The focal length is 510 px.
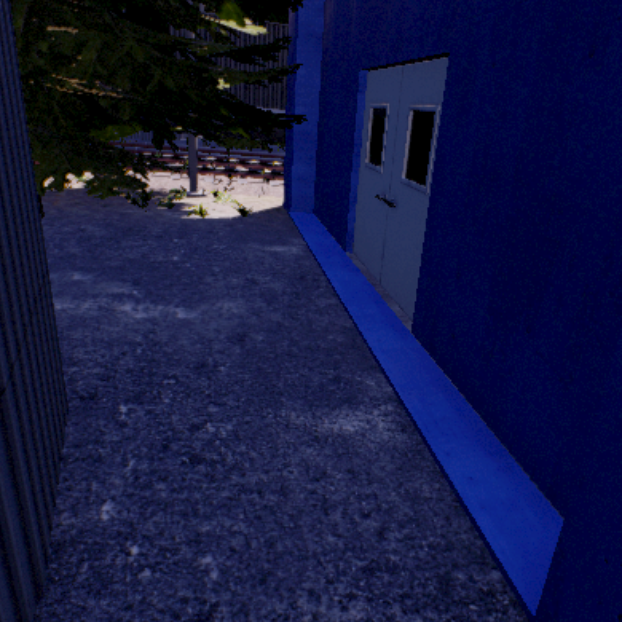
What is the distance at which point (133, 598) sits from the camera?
2277 mm

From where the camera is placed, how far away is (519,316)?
10.1 feet

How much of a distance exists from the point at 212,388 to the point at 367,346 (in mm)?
1501

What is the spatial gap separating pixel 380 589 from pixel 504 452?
1365mm

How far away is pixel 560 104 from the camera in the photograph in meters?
2.67

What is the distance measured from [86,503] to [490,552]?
2103mm

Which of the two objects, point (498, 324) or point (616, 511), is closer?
point (616, 511)

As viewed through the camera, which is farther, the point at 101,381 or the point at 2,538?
the point at 101,381

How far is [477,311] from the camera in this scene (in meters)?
3.62

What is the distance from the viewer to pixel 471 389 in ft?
12.2

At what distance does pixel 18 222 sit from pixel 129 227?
20.5ft

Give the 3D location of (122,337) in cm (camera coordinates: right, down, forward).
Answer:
(-161, 24, 471)

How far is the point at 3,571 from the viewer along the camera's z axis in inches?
76.1

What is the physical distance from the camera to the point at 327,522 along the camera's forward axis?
269 cm

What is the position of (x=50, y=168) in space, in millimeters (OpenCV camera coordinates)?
(-3405, -1897, 7367)

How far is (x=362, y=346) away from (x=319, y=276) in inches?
83.8

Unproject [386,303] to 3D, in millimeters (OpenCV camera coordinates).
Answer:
(894, -78, 5736)

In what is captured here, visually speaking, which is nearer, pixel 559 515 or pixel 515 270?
pixel 559 515

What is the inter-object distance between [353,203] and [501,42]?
13.9ft

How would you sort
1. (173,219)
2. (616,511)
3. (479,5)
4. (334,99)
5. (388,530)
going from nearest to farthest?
(616,511)
(388,530)
(479,5)
(334,99)
(173,219)

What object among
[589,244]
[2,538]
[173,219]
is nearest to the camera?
[2,538]

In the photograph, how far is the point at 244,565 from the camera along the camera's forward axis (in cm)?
243

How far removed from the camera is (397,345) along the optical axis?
4.70 meters
